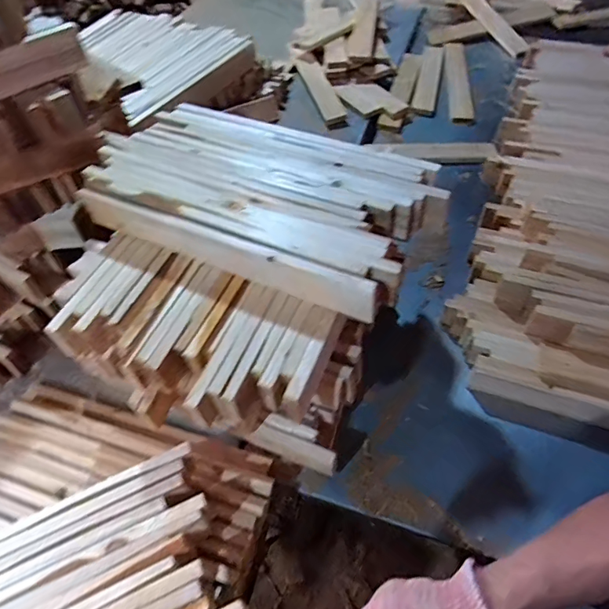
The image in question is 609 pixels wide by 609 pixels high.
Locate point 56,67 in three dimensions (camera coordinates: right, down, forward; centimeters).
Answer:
(-44.3, -42.4, 82.1)

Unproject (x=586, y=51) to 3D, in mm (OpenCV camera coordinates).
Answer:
(925, -830, 1503)

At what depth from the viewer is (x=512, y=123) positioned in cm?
132.5

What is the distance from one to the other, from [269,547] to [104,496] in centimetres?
76.5

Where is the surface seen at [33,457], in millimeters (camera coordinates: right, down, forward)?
(-438, 247, 741)

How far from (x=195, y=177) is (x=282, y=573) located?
3.462 feet

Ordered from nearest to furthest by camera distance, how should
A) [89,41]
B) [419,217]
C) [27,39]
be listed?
[419,217], [27,39], [89,41]

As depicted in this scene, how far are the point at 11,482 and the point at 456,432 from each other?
0.747m

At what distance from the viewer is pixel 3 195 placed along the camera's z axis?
0.826 meters

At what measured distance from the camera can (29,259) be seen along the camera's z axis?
0.948 metres

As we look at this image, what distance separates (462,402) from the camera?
865mm

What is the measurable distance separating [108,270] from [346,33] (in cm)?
135.5

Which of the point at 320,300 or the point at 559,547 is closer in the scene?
the point at 559,547

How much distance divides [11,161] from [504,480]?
0.999m

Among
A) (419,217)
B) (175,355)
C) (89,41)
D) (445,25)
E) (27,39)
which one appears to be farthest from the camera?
(445,25)

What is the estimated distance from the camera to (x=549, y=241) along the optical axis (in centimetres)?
93.0

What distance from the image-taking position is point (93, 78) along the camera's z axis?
2.821 ft

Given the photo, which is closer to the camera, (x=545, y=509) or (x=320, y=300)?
(x=320, y=300)

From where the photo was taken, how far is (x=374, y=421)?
0.839 m

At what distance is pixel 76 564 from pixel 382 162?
27.56 inches

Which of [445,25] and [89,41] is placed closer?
[89,41]

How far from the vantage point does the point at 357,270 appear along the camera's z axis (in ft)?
1.937

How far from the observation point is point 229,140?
0.788m
